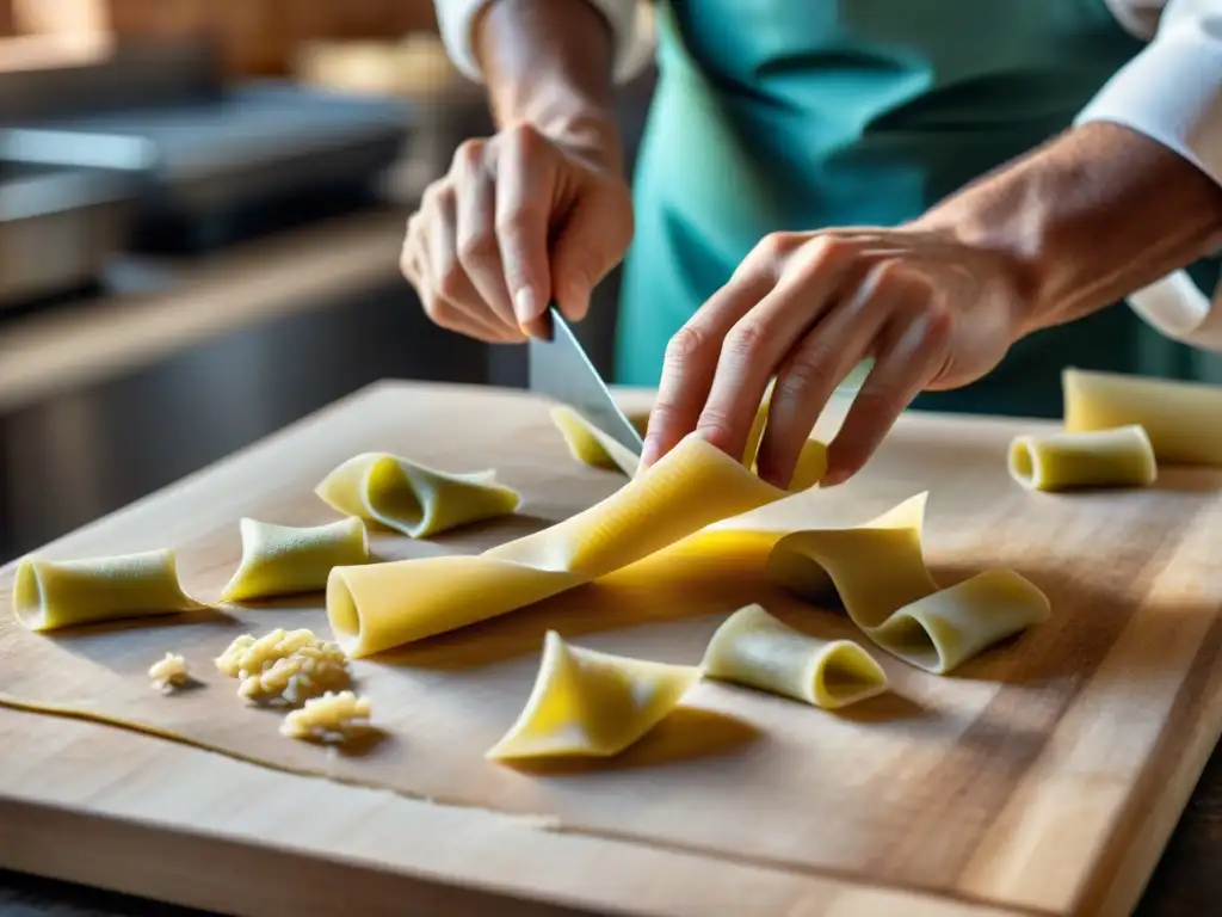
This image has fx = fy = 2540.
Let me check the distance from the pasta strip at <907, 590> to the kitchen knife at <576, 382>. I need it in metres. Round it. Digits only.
0.21
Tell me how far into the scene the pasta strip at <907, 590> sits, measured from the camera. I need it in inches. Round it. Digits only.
37
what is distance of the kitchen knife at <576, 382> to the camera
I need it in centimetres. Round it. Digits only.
110
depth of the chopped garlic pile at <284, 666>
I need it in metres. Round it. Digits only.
0.87
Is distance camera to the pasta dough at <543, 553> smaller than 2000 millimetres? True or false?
true
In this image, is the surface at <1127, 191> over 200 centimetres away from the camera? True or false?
false
